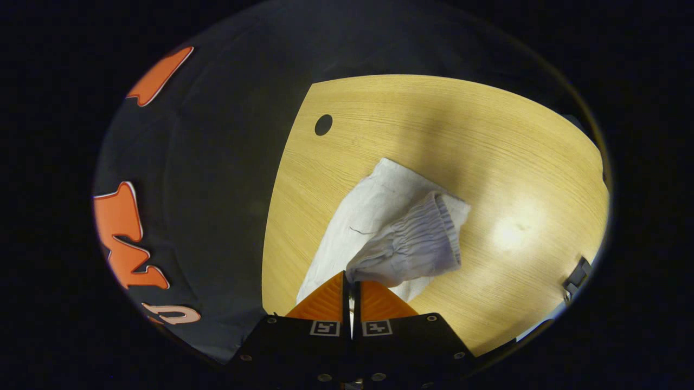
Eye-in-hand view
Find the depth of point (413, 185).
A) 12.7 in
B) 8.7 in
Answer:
B
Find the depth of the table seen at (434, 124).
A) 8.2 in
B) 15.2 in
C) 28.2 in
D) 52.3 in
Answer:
A
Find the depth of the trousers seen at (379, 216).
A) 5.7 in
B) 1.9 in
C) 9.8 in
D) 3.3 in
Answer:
C
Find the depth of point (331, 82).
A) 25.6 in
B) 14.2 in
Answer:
B
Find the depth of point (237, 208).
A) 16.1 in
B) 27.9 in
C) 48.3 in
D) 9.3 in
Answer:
A
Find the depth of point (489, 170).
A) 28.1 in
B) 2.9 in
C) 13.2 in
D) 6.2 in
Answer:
D
